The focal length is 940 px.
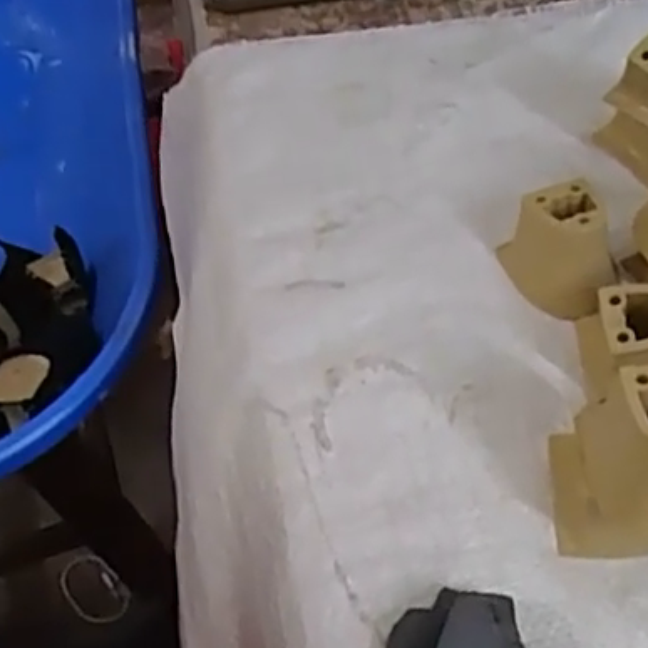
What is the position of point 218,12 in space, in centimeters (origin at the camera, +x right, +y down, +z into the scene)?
(-5.5, -16.3, 48.3)

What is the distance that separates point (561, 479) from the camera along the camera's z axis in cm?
33.9

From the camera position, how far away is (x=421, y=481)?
338 millimetres

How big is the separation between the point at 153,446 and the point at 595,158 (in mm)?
756

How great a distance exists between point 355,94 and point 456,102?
0.160 feet

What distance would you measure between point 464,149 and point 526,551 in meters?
0.187

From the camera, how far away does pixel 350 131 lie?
43.1 cm

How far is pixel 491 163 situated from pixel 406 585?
0.640 ft

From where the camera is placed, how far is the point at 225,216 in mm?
407

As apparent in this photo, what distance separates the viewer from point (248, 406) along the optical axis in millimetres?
361

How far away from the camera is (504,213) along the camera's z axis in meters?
0.404

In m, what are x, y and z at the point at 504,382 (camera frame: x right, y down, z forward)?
(0.069, 0.022, 0.359)

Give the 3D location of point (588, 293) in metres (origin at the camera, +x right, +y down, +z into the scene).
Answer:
(0.104, -0.012, 0.366)

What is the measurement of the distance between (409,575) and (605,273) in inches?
5.36

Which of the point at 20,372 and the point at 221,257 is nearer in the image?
the point at 221,257

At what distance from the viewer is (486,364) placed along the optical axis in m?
0.362

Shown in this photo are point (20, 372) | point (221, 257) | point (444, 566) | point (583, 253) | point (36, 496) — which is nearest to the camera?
point (444, 566)

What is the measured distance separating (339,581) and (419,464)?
0.049 metres

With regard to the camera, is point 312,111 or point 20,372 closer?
point 312,111

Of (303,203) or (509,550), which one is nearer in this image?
(509,550)

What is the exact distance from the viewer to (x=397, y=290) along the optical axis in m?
0.379

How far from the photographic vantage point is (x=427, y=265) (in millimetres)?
389

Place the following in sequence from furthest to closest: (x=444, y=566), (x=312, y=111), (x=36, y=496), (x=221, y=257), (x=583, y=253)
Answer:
(x=36, y=496), (x=312, y=111), (x=221, y=257), (x=583, y=253), (x=444, y=566)
